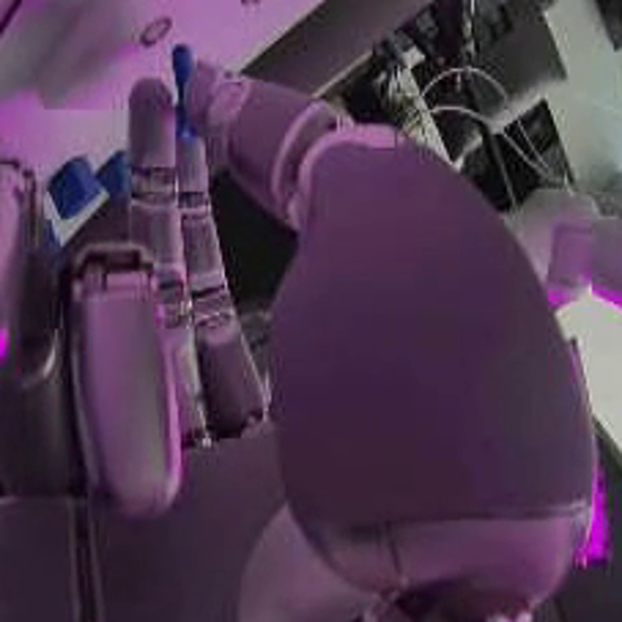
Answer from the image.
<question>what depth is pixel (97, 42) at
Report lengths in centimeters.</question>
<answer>9</answer>
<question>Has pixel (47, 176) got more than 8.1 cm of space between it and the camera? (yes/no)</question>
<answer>Yes.</answer>
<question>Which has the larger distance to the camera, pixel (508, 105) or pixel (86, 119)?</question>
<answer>pixel (508, 105)</answer>
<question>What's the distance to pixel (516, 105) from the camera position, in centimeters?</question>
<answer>122</answer>
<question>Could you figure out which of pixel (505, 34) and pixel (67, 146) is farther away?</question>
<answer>pixel (505, 34)</answer>
